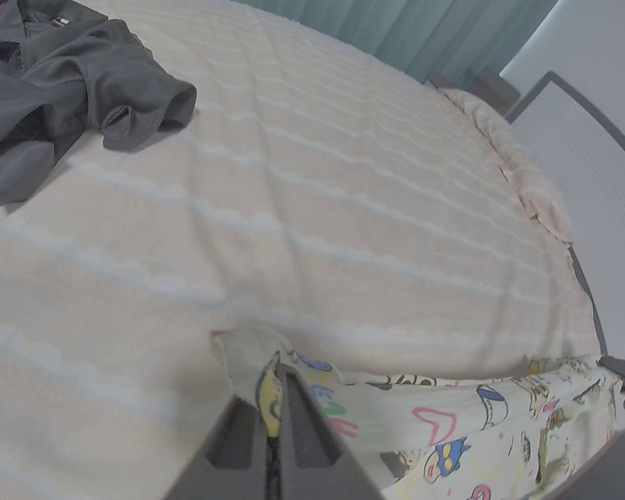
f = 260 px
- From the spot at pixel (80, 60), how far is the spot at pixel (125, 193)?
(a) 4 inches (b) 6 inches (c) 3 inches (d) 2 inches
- b
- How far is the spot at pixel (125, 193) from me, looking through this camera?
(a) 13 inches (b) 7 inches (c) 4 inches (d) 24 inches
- b
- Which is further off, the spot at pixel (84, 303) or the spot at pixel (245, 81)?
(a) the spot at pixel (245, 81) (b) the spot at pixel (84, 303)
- a
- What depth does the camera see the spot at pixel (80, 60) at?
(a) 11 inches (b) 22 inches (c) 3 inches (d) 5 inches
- d
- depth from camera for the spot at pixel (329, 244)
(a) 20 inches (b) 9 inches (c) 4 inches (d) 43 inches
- b
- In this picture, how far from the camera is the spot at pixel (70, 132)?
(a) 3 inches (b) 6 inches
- b
